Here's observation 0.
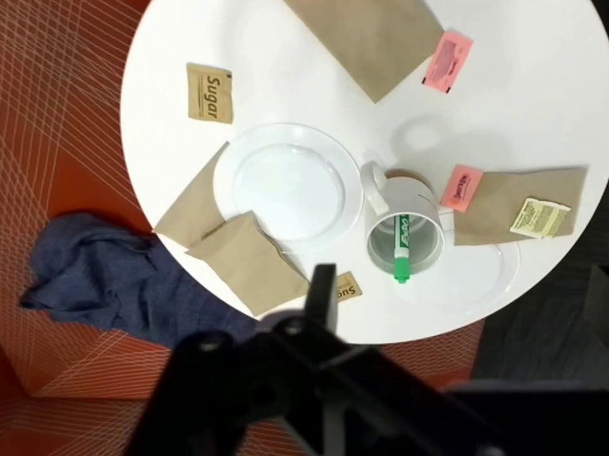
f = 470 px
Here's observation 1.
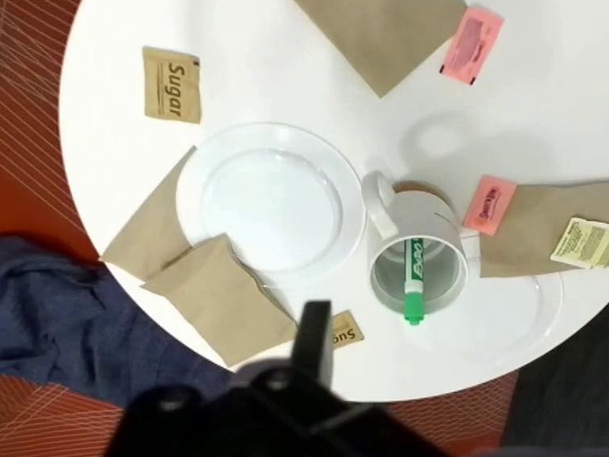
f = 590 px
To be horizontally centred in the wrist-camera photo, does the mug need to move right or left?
Left.
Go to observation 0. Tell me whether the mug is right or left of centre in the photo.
Right.
